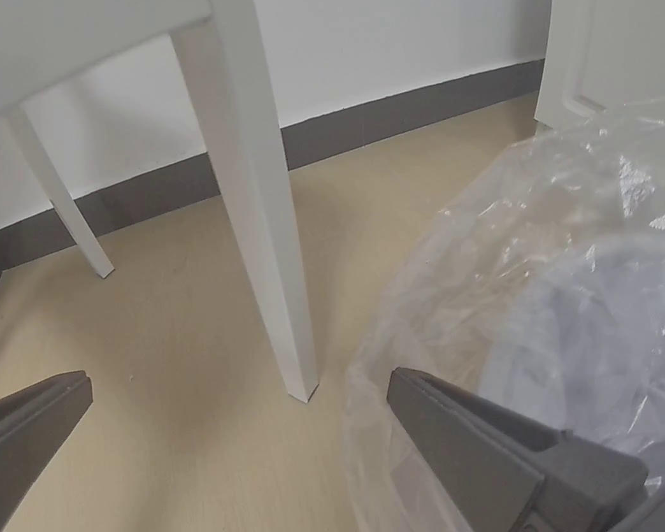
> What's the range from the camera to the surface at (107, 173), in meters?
Approx. 0.448 m.
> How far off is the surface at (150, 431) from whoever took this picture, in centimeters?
Approx. 31.0 cm.
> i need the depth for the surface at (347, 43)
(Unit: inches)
Approx. 19.5 in.
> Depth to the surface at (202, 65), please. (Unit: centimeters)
Approx. 9.3 cm.
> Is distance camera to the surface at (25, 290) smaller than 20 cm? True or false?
False.
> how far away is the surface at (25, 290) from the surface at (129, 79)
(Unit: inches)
Approx. 16.6 in.
